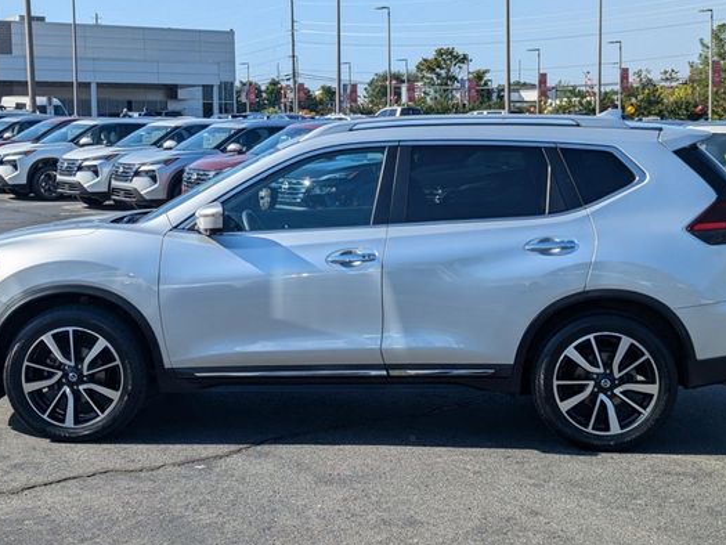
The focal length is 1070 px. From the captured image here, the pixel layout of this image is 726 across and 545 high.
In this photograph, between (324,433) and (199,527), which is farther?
(324,433)

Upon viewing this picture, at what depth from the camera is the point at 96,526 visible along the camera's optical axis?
475cm

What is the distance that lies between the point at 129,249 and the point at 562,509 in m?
2.66

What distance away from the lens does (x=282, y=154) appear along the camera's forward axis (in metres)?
5.97

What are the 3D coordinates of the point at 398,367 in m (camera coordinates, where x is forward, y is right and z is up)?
(5.80, 0.19, -0.51)

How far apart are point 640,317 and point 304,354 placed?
1.83 meters

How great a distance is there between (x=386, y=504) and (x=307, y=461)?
2.53 ft

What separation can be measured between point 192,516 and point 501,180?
8.03ft

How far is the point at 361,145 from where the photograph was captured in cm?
596

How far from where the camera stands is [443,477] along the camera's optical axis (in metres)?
5.39

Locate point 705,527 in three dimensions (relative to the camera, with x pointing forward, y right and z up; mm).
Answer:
(4761, 1517, -1128)

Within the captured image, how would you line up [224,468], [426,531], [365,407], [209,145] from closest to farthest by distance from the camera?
1. [426,531]
2. [224,468]
3. [365,407]
4. [209,145]

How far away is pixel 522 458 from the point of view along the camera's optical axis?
225 inches

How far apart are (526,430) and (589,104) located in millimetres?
63103

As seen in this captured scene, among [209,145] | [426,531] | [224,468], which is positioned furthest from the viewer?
[209,145]

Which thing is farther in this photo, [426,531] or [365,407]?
[365,407]

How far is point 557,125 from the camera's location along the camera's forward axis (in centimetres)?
604

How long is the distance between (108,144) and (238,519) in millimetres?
18406

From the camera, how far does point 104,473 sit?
5462mm

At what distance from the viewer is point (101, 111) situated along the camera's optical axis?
77.9m

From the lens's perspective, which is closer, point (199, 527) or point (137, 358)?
point (199, 527)

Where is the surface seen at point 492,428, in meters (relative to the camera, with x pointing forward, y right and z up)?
(6.31, 0.76, -0.91)

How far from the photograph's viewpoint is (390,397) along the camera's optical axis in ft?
22.9
